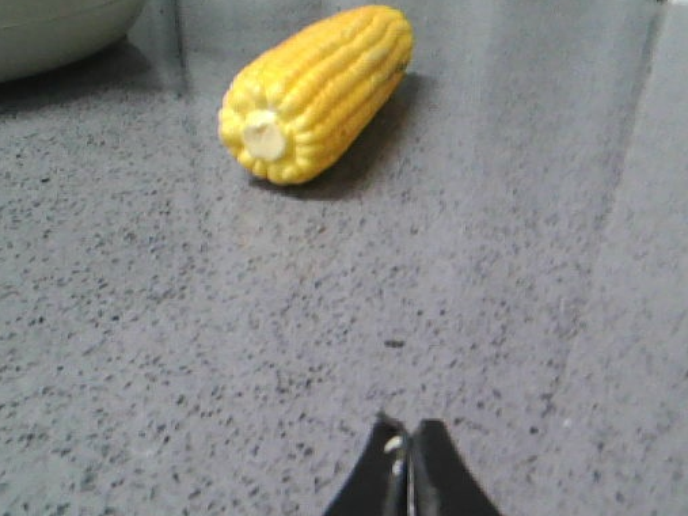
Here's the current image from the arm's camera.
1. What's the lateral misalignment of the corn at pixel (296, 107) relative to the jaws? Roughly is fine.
4 cm left
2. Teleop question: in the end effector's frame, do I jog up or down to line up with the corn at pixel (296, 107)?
up
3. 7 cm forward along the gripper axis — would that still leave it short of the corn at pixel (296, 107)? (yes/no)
yes
